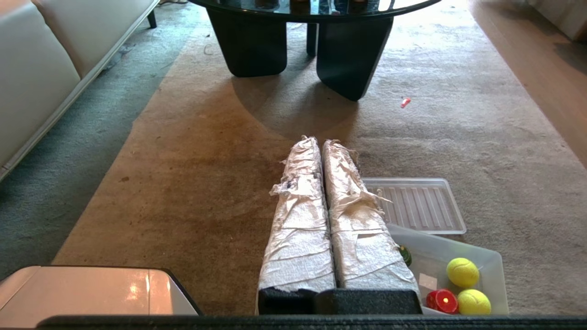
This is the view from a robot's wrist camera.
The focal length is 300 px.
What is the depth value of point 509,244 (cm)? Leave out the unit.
77.0
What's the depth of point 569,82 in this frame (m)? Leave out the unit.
1.258
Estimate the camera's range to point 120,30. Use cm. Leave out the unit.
110.8
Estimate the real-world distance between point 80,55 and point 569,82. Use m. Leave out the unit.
1.904
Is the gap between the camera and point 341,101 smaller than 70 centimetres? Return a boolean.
false
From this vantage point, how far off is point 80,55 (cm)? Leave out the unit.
92.7
